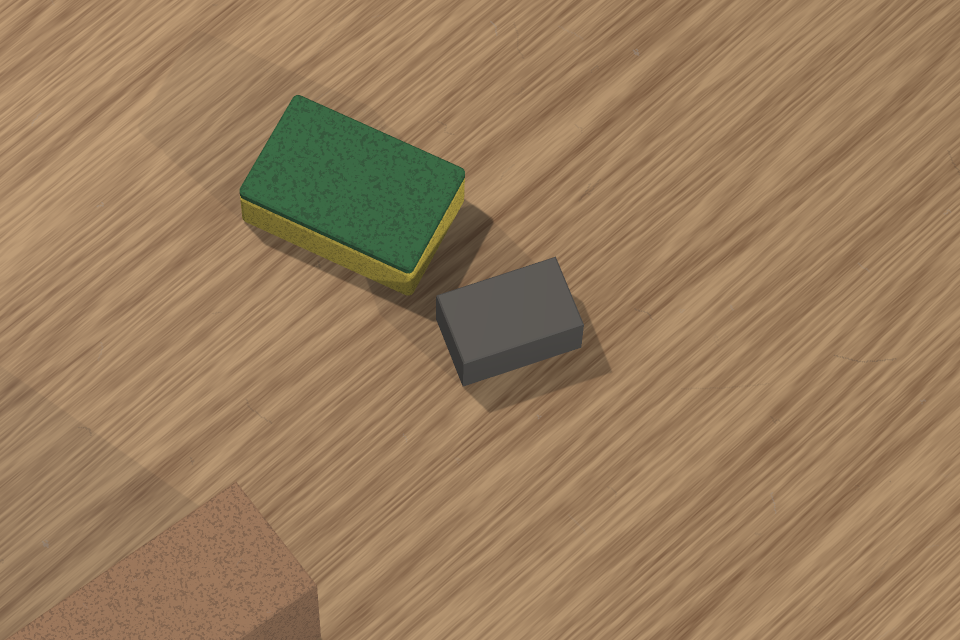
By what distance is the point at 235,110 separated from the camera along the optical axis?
1574 mm

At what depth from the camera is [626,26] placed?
1597 millimetres

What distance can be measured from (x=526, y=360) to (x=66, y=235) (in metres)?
0.224

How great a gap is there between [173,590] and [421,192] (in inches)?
9.28

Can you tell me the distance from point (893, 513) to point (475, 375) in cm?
20.0

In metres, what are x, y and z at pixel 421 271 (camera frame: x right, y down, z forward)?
(-0.027, -0.022, 1.531)

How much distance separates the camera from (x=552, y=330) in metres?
1.500

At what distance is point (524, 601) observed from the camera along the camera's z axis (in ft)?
4.843

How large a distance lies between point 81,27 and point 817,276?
0.373 meters

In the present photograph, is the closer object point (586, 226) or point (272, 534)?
point (272, 534)

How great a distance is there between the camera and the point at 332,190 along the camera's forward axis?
1.523 metres

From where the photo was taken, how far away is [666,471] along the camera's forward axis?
150.3 cm

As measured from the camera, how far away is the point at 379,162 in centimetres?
152.9

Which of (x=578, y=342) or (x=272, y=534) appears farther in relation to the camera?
(x=578, y=342)

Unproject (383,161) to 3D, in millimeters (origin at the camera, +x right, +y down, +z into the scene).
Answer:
(-45, -73, 1529)

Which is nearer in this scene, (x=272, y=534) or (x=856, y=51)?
(x=272, y=534)

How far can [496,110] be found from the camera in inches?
62.07
